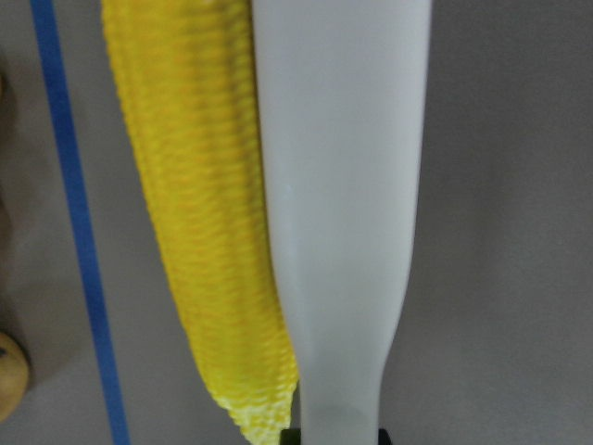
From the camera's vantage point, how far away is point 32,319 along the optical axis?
0.211 m

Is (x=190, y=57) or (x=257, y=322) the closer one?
(x=190, y=57)

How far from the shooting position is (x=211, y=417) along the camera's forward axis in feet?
0.685

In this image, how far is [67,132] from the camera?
181mm

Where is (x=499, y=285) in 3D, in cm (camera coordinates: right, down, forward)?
(8.0, 2.5, 16.8)

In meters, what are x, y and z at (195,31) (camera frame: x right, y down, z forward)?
(-0.021, -0.039, 0.089)

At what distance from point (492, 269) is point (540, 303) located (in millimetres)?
23

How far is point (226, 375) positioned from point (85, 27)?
0.140 metres

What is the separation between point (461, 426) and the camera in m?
0.188

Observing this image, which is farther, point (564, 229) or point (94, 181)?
point (94, 181)

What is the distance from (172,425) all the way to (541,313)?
178 millimetres

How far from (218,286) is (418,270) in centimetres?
9.2

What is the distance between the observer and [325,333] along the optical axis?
0.106 metres

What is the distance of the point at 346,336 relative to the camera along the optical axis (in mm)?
106

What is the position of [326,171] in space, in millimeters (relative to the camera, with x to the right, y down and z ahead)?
(6, -11, 92)

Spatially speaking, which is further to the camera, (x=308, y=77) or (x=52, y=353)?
(x=52, y=353)

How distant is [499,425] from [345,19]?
0.595 feet

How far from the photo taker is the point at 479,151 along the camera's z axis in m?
0.156

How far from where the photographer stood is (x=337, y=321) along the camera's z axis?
10.5 centimetres

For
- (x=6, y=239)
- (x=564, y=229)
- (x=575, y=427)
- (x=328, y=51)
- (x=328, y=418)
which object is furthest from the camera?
(x=6, y=239)

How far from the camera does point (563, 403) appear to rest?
17.7 cm

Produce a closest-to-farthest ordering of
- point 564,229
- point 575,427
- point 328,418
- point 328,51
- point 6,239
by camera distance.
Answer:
point 328,51 → point 328,418 → point 564,229 → point 575,427 → point 6,239
